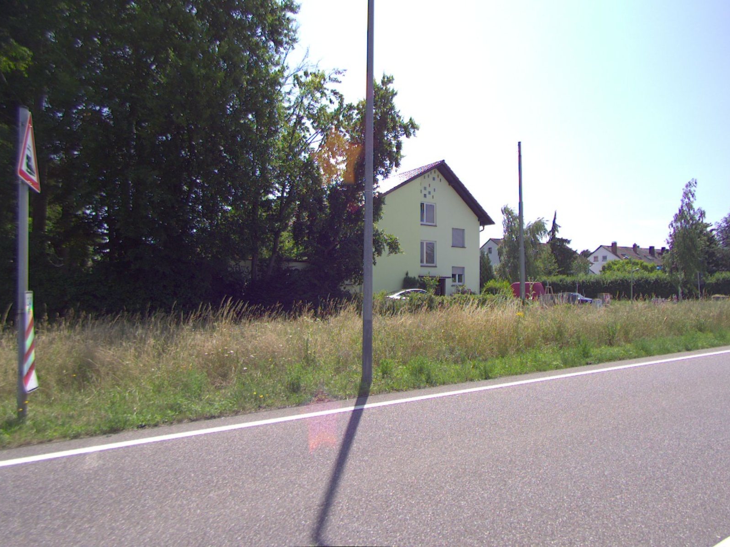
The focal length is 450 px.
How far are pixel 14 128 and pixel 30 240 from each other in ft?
41.3

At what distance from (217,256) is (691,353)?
1431 cm

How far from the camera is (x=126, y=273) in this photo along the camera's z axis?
16.1 metres

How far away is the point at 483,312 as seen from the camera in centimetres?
917

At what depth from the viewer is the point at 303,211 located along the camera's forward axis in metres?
23.0

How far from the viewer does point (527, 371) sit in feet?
24.6

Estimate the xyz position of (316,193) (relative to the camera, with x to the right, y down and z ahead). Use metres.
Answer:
(-2.29, -3.59, 21.05)

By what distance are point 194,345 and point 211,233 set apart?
10585 mm

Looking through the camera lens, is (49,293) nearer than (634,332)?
No

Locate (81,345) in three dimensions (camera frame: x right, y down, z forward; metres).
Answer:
(-3.90, 0.95, 6.01)

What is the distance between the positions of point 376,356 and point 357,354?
2.40 feet

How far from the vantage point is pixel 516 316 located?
36.1 feet

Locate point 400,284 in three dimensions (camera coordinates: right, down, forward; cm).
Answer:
(227, 70, 2918)

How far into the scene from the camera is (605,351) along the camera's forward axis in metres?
9.45

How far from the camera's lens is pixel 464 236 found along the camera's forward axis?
1337 inches

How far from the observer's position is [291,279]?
20588 millimetres

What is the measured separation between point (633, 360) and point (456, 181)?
25.5m

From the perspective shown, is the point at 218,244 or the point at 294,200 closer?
the point at 218,244

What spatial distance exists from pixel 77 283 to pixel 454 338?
13.4 metres

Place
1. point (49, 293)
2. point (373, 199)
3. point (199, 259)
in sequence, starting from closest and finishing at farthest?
point (49, 293) < point (199, 259) < point (373, 199)

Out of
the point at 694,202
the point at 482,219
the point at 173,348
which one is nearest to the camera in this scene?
the point at 173,348

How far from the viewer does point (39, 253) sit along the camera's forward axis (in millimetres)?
14931

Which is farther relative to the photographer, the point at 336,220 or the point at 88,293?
the point at 336,220
